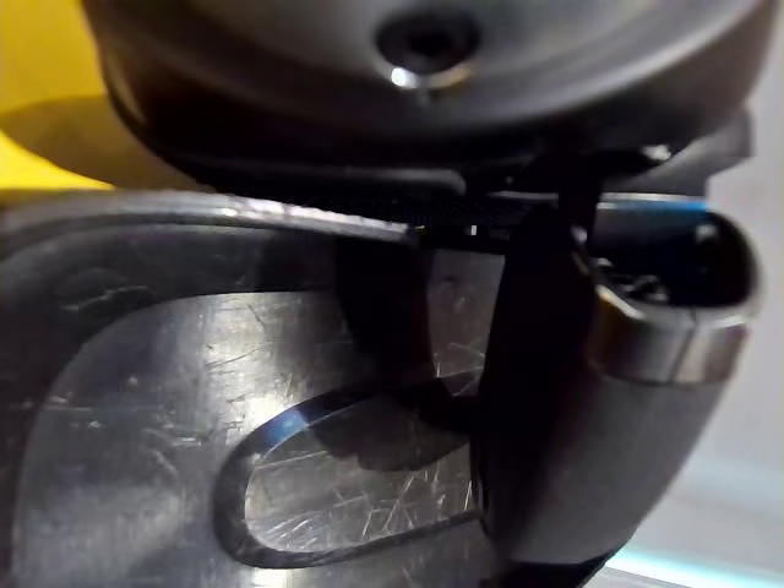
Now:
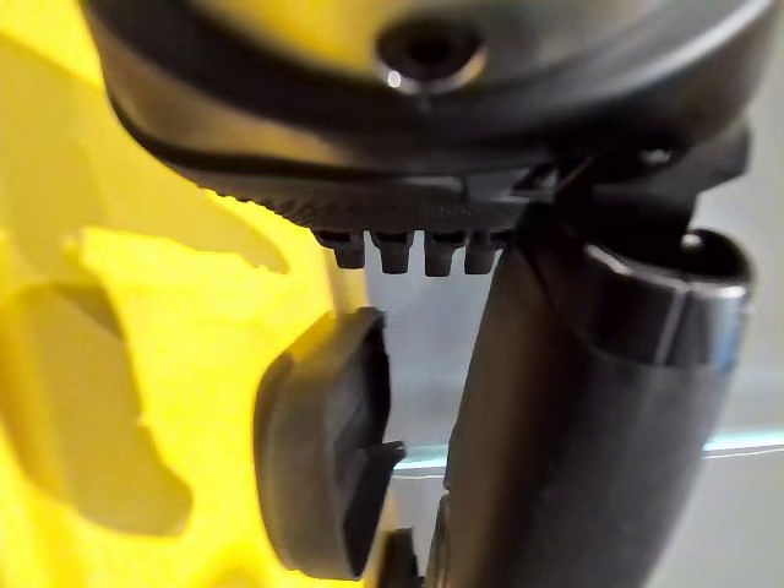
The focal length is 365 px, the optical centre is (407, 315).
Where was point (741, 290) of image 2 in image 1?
on the gripper
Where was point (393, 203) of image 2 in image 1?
moved
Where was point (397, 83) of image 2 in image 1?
moved
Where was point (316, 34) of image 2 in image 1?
moved
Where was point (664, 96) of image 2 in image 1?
on the gripper
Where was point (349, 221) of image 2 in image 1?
moved
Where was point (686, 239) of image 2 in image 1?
on the gripper
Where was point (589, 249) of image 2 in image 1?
on the gripper
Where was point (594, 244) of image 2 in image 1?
on the gripper
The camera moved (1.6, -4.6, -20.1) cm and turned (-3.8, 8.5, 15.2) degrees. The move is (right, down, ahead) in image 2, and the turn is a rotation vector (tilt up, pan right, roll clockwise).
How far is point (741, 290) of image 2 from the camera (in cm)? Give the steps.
Match in image 1: it moves with the camera, so can't triangulate
Estimated depth ≈ 4.0 cm
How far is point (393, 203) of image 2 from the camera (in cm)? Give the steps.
Match in image 1: it moved, so can't triangulate
Estimated depth ≈ 7.0 cm
